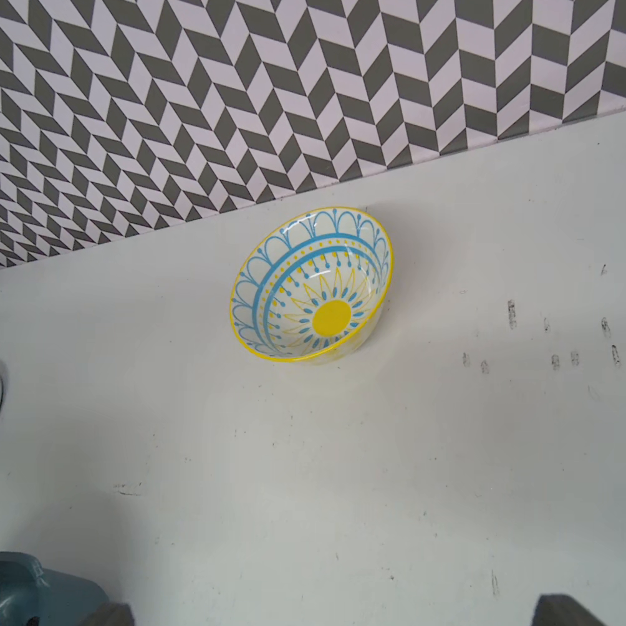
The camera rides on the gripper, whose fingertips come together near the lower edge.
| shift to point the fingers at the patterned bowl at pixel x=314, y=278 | right by 8 millimeters, up by 2 millimeters |
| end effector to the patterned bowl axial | 269 millimeters |
